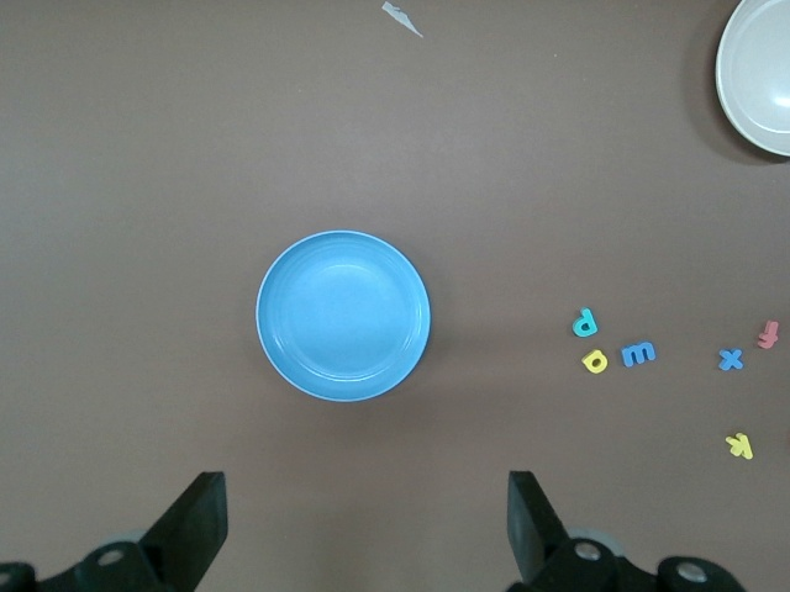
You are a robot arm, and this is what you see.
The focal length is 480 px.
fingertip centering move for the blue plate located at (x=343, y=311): Left 55mm; up 16mm.
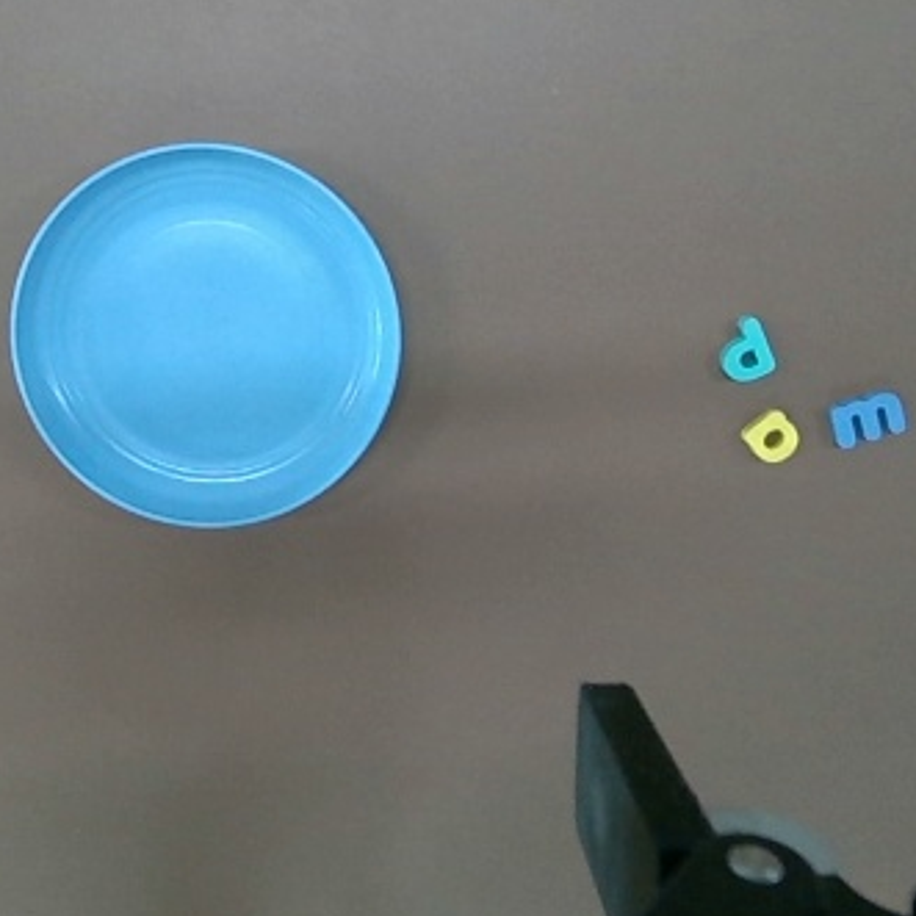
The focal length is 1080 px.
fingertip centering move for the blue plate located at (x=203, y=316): Left 58mm; up 20mm.
